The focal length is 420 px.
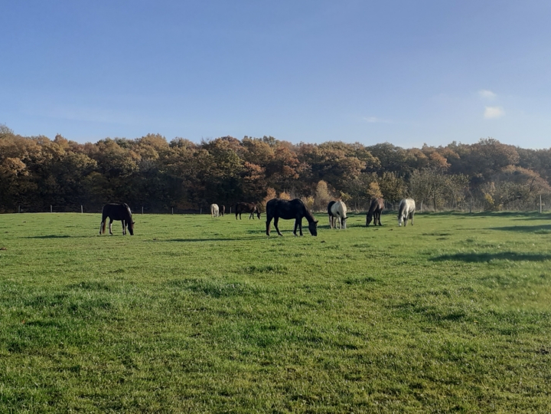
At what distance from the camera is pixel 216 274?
997 cm

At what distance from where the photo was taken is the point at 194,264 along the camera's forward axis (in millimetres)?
12017

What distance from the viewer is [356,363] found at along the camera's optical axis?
484 centimetres

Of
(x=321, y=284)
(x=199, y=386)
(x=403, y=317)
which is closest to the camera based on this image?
(x=199, y=386)

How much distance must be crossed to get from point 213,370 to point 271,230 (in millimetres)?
20527

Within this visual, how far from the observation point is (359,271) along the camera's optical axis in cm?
1055

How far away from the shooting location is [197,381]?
4390mm

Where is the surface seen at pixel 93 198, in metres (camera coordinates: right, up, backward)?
(-29.32, 1.41, -68.05)

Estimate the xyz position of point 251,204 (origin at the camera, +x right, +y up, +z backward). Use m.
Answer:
(-2.59, 0.28, -45.32)

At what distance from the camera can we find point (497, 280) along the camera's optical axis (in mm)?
9068

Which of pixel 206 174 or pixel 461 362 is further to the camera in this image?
pixel 206 174

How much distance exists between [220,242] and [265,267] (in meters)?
7.35

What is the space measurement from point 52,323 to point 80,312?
0.58m

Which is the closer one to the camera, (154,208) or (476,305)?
(476,305)

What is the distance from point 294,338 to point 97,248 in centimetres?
1264

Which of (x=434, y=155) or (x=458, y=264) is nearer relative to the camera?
(x=458, y=264)

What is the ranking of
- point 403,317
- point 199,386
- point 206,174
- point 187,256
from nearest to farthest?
point 199,386
point 403,317
point 187,256
point 206,174

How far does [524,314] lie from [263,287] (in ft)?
15.1

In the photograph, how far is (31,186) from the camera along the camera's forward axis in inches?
2520

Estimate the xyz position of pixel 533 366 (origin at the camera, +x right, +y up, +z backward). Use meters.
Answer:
(2.87, -1.77, -4.67)

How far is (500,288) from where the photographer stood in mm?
8381

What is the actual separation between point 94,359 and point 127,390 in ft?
3.49

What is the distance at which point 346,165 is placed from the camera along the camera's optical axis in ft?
231
